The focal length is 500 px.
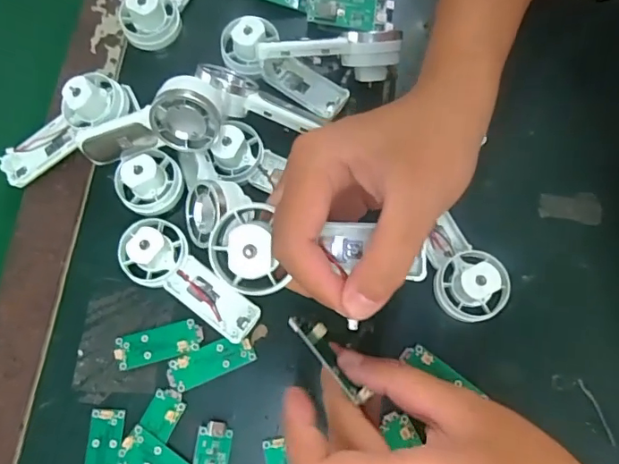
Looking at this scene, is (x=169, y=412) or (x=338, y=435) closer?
(x=338, y=435)

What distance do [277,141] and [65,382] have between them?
0.627 feet

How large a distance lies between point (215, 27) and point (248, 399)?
0.26m

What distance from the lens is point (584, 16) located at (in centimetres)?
34.6

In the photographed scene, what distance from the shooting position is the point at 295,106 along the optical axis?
323 mm

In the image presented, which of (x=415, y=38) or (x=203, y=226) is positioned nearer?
(x=203, y=226)

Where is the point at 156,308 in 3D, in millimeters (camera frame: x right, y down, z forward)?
(-93, 47, 305)

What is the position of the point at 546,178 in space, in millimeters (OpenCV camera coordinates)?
(152, -34, 325)

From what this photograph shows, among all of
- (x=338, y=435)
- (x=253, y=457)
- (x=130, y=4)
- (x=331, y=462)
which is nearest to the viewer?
(x=331, y=462)

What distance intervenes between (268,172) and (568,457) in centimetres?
21.7

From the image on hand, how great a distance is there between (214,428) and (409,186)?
0.18m

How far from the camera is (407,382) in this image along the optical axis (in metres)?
0.22

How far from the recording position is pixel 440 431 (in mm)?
207

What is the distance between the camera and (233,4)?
0.36 metres

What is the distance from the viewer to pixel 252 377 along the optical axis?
29.3cm

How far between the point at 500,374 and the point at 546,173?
131 mm

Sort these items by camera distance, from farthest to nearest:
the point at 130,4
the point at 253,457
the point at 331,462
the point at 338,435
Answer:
1. the point at 130,4
2. the point at 253,457
3. the point at 338,435
4. the point at 331,462

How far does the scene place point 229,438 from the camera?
283 mm

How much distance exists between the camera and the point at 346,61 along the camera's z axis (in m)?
0.32

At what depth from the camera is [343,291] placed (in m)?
0.21

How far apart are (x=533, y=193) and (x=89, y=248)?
0.28 m

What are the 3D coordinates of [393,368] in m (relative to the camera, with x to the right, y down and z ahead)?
(0.038, 0.062, 0.229)

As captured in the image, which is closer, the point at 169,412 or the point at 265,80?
the point at 169,412
